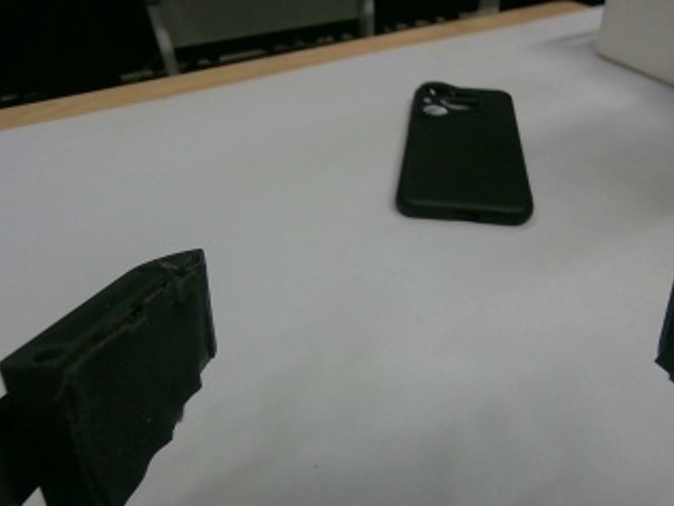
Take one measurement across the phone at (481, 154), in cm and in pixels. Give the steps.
Actual span ≈ 7.6 cm
Edges: (404, 148), (524, 158)
Apparent span = √((524 − 404)² + (158 − 148)²) = 120 px
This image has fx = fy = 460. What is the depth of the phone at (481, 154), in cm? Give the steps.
Depth = focal length × actual span ÷ apparent span = 460 × 7.6 ÷ 120 = 29.1 cm
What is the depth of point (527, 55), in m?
0.45
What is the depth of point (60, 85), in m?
1.52
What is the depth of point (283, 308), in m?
0.21
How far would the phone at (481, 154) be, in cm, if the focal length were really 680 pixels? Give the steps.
Depth = focal length × actual span ÷ apparent span = 680 × 7.6 ÷ 120 = 43.1 cm
